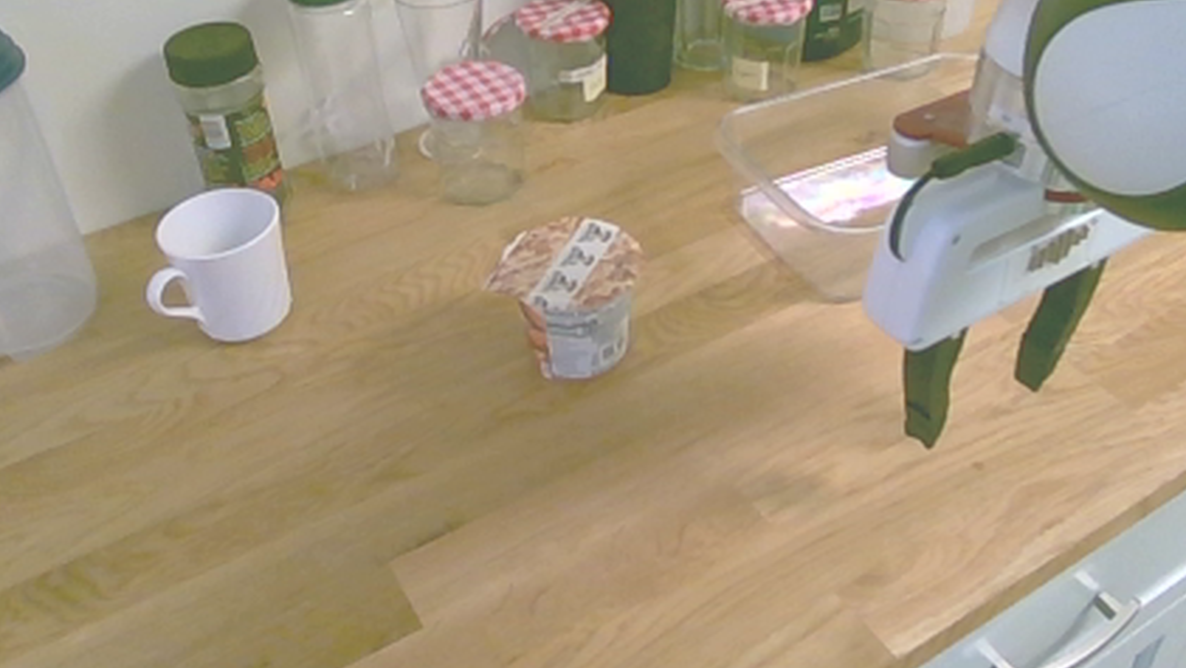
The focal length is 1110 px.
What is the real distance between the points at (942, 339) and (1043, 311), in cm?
11.0
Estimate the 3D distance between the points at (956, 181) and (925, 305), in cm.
5.8
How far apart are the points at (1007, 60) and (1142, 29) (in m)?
0.14
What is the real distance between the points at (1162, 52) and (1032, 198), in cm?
17.6
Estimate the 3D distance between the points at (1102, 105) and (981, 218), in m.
0.14
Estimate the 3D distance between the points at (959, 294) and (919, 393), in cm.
9.2
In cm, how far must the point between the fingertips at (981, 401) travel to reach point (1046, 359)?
4.4
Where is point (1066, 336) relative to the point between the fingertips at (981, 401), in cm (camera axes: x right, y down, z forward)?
4.4, -3.8, -1.0
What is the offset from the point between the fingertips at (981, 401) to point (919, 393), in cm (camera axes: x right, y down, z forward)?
-4.7, -1.0, -3.8
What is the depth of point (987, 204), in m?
0.50
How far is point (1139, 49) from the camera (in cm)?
34.9
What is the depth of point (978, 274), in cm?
52.3
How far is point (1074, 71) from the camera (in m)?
0.37
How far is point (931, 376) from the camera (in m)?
0.58
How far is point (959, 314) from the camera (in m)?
0.53
